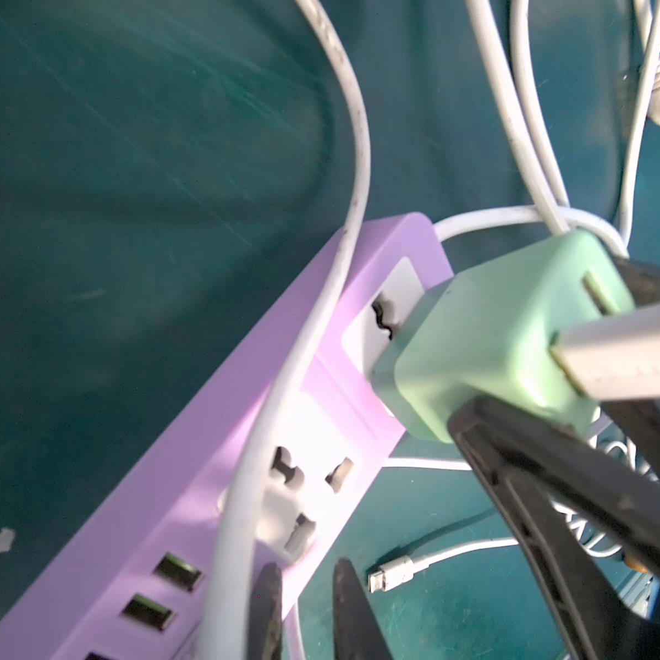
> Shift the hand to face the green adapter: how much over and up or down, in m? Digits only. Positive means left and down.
[-0.039, -0.051]
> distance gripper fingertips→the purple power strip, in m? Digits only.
0.040
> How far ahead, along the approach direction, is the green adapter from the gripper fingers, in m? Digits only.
0.017
